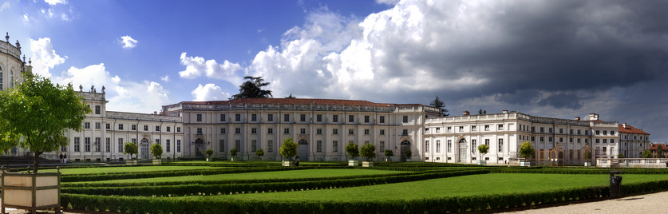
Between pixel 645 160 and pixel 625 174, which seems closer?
pixel 625 174

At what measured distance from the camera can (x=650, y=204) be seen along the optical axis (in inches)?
700

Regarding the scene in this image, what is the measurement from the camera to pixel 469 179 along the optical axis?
30.1 metres

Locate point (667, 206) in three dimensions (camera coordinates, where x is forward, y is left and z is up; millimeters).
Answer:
(17196, -10746, -3233)

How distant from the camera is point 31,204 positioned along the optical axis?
12616 millimetres

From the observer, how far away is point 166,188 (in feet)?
58.8

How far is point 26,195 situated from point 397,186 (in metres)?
15.8

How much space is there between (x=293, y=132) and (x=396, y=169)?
40568mm

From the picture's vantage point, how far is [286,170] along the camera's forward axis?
3754 cm

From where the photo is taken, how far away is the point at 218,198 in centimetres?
1367

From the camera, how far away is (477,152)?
246 feet

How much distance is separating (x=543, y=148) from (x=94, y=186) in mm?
75477

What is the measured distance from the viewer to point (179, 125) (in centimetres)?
7638

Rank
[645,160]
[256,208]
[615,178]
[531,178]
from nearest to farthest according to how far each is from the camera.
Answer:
[256,208] → [615,178] → [531,178] → [645,160]

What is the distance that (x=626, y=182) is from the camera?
79.8 feet

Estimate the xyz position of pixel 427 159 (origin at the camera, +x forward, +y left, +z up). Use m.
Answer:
(80.52, -14.71, -8.39)

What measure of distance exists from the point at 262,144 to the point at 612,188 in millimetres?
61987

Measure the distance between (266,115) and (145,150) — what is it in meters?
19.8

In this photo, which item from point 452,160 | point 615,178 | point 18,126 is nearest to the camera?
point 18,126

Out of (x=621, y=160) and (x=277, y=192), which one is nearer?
(x=277, y=192)

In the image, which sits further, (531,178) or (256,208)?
(531,178)

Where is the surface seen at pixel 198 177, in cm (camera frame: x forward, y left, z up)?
(2651, 756, -393)

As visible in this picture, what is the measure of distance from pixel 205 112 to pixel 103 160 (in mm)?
17998
